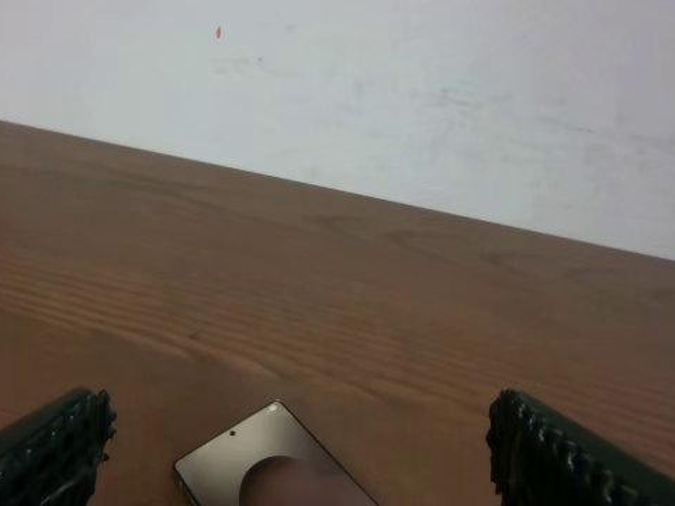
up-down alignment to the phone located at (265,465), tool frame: 14.3 cm down
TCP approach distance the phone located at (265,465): 10.3 cm
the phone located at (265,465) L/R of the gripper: left
